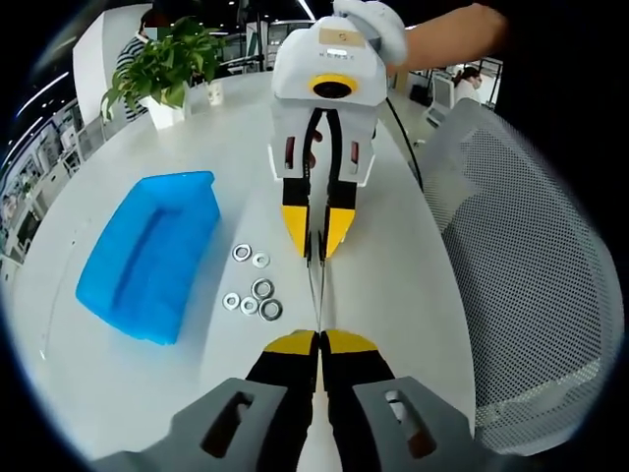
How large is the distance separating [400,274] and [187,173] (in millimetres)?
238

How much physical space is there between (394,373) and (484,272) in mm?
147

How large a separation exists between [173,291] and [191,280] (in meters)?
0.030

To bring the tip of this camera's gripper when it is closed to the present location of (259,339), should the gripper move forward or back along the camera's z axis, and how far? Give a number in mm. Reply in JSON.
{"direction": "forward", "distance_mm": 24}

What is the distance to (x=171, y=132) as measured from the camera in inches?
16.05

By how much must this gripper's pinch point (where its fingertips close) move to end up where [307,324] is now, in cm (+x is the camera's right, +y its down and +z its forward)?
(-1.2, 0.9, 3.5)

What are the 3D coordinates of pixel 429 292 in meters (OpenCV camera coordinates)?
(0.104, 0.052, 0.169)

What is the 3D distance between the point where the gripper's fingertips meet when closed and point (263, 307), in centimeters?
6.2

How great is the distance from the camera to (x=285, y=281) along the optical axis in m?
0.172

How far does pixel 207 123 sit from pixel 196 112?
7.44 inches

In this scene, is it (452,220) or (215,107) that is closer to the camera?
(452,220)

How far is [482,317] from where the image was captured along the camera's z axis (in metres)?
0.155

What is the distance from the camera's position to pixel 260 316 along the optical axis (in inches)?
5.96

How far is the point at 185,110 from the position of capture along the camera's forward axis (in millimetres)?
452

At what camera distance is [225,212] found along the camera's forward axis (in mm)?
221

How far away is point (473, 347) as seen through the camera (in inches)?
5.81

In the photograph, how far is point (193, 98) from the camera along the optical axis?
68.3cm

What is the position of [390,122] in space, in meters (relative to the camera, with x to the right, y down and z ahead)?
(1.038, -1.638, 2.529)

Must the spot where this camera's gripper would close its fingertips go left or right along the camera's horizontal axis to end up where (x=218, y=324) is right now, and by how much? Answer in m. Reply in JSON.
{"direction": "left", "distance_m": 0.084}

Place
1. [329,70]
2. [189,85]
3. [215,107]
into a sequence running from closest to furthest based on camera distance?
[329,70], [189,85], [215,107]

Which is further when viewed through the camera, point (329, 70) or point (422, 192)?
point (422, 192)

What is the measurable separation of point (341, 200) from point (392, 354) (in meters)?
0.129

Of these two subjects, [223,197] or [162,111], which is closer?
[223,197]

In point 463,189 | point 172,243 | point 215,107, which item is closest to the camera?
point 172,243

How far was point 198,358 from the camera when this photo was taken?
123 millimetres

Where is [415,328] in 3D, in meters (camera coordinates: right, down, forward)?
(0.081, 0.077, 0.148)

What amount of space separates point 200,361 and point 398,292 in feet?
0.577
